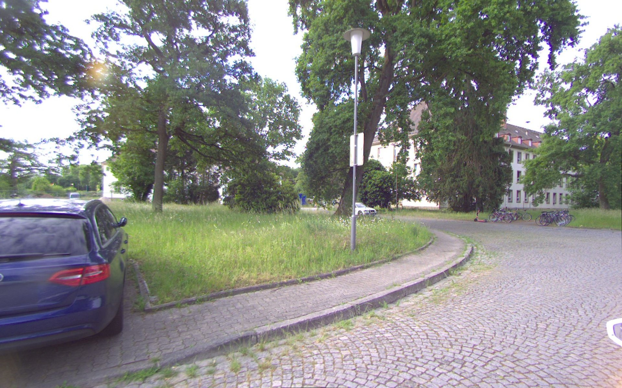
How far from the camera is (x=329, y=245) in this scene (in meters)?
7.53

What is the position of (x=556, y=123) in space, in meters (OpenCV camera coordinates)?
(30.10, -8.64, 39.52)

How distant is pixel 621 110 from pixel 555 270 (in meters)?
40.8

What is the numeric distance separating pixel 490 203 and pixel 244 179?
83.0ft

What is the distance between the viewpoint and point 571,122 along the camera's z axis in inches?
1519

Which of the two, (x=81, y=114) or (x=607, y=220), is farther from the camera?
(x=607, y=220)

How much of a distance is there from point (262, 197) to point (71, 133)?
1289 cm

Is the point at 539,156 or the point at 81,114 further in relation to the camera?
the point at 539,156

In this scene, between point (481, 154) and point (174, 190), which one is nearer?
point (481, 154)

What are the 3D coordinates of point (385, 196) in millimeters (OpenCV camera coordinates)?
(9242, -25, 40573)

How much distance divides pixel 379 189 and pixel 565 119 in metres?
23.7

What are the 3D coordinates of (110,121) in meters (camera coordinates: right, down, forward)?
(-10.43, -3.71, 16.39)

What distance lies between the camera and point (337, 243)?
7.64 m

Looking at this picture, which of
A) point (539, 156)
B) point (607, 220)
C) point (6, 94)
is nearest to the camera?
point (607, 220)

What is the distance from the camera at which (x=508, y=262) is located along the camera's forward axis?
804 centimetres

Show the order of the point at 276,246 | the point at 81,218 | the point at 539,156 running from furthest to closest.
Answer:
the point at 539,156
the point at 276,246
the point at 81,218

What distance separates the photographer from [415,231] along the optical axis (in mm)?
12056

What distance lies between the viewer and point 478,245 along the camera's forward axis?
11.3m

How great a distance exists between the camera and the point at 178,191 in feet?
135

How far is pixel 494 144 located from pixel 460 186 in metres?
5.48

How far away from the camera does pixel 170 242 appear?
691 cm

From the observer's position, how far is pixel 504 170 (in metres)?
32.9

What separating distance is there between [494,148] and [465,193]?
20.5ft
